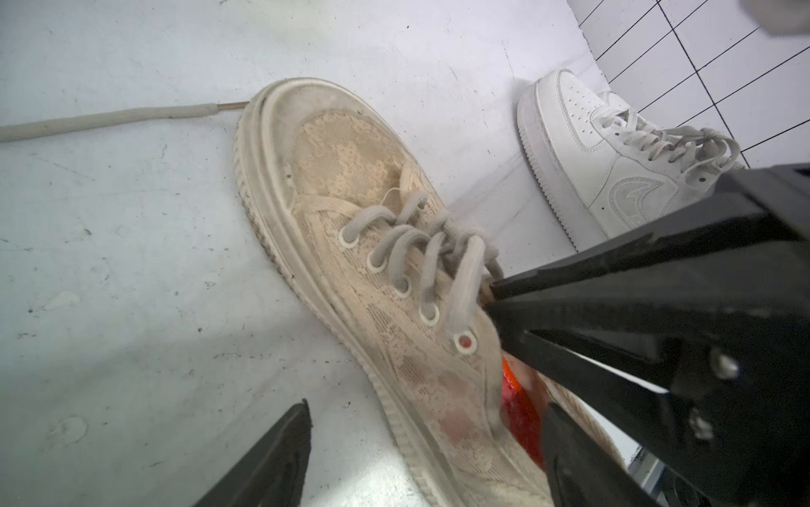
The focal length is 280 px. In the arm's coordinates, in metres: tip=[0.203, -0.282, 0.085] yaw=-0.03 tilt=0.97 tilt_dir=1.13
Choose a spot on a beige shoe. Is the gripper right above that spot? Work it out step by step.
Beige shoe: at (322, 159)
Where the gripper would land: (351, 402)
Gap right in the image ~ -0.037 m
Gap up in the image ~ 0.103 m
Image right, in the arm's axes = (cos(yaw), sin(yaw)) = (cos(-0.03), sin(-0.03)) = (1.000, -0.030)
Image up, in the arm's axes = (-sin(yaw), cos(yaw)) = (0.030, 1.000)
Move = gap right * image right + gap up * image up = -0.037 * (1.000, -0.030) + 0.103 * (0.030, 1.000) = (-0.034, 0.104) m
Goal = tip + move = (0.203, -0.282) + (-0.034, 0.104) = (0.169, -0.178) m
Distance to move = sqrt((-0.034)**2 + 0.104**2) = 0.109 m
Lined up (within 0.02 m)? 0.109 >= 0.02, so no
